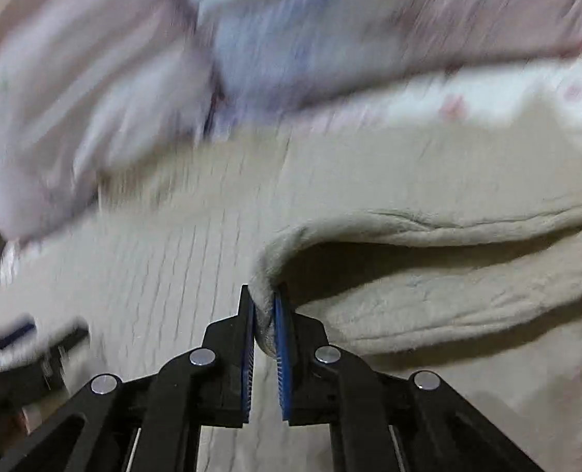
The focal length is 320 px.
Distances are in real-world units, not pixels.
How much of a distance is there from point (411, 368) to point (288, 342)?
0.054m

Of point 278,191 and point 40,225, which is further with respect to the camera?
point 40,225

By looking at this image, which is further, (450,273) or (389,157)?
(389,157)

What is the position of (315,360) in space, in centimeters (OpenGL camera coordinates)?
(0.7, -3.2, -7.8)

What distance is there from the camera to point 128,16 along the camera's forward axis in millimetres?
217

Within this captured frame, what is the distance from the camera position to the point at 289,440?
0.342 feet

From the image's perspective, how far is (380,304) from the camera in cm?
12.1

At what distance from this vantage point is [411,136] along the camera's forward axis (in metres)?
0.167

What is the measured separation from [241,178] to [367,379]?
0.175m

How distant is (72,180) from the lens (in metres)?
0.302

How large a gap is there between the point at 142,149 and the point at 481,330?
0.301 meters

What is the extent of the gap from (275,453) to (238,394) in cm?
5.7

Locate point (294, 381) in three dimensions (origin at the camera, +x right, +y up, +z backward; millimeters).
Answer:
(1, -36, -74)

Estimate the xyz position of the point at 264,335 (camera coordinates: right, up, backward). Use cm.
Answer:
(-0.9, -3.5, -10.8)

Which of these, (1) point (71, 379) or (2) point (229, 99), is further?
(2) point (229, 99)

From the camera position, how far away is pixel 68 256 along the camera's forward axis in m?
0.288

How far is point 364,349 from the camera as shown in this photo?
0.112m

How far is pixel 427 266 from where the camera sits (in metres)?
0.123

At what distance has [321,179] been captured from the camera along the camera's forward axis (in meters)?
0.181

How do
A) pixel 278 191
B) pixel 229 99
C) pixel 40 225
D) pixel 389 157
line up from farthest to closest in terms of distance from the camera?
pixel 40 225 > pixel 229 99 > pixel 278 191 > pixel 389 157

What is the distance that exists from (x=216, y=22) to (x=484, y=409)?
0.302 m

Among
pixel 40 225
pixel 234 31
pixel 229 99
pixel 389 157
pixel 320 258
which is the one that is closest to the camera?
pixel 320 258

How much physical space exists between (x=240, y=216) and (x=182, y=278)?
5.3 cm
